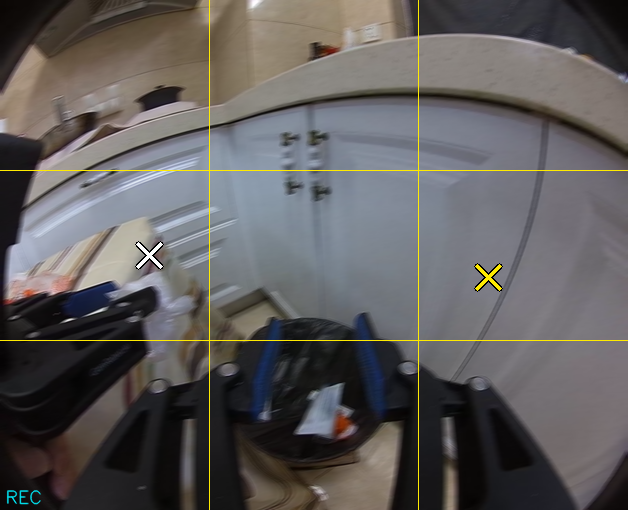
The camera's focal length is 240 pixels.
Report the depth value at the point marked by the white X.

311 millimeters.

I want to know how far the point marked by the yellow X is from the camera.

221 millimeters.

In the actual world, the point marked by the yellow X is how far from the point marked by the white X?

465 millimeters.

